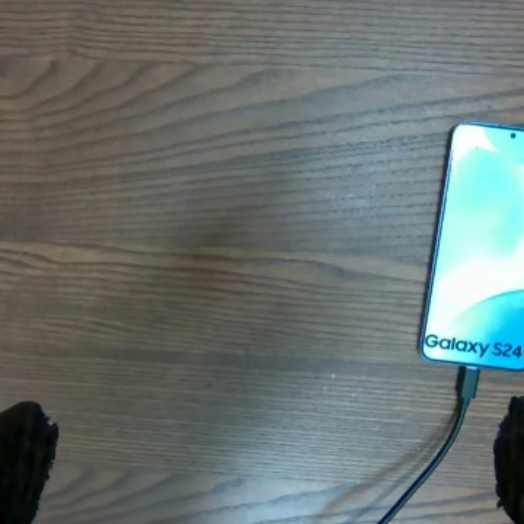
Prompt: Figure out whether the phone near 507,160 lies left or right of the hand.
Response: Right

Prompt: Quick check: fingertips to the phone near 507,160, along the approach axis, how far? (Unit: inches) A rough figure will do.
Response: 9 in

